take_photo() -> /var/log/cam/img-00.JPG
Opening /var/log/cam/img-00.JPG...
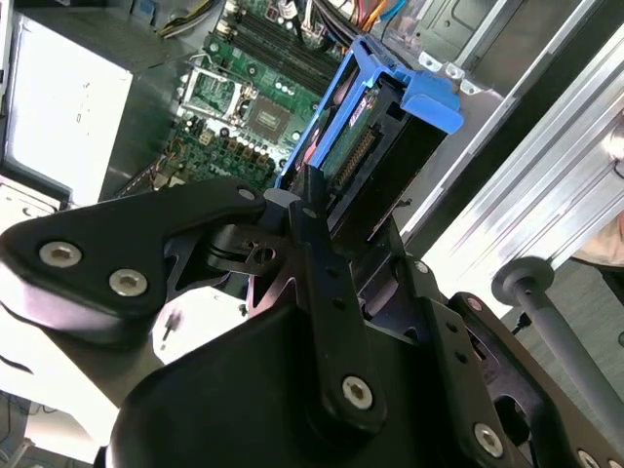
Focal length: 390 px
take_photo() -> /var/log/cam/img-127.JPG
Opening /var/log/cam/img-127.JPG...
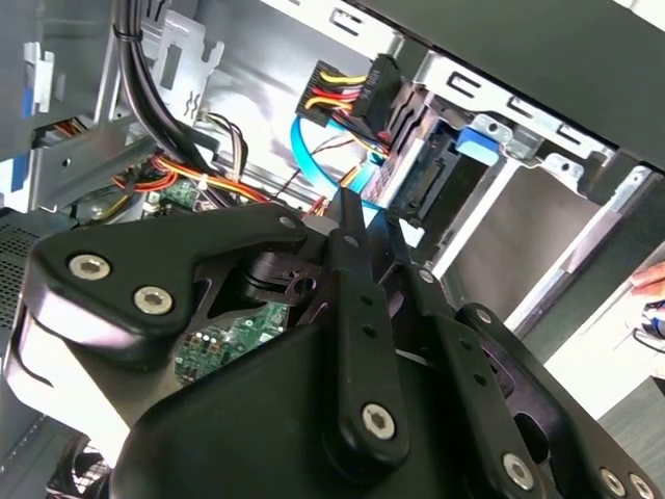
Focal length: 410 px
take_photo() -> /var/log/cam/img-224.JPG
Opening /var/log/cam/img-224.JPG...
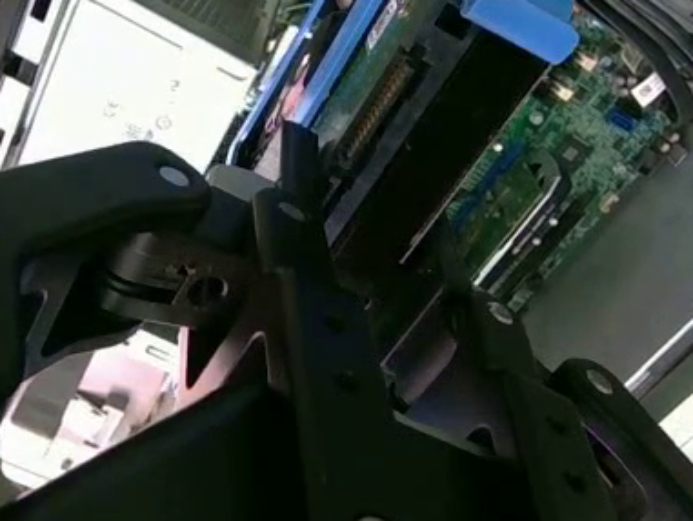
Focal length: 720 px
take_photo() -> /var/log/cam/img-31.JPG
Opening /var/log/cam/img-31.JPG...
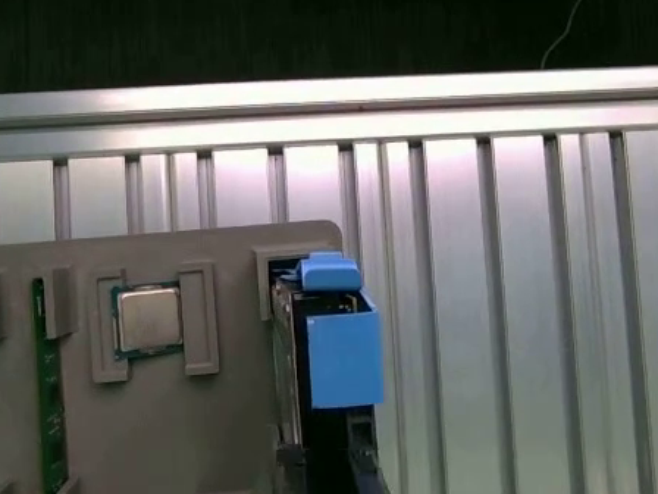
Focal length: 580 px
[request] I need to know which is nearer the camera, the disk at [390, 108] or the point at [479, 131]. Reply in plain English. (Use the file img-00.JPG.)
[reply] The nearer one is the disk at [390, 108].
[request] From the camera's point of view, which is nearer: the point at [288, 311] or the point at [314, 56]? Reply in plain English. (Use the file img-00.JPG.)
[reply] The nearer one is the point at [288, 311].
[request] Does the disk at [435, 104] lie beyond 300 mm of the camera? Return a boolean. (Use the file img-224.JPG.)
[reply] false
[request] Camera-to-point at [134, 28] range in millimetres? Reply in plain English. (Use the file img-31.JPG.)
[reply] Approximately 1100 mm.
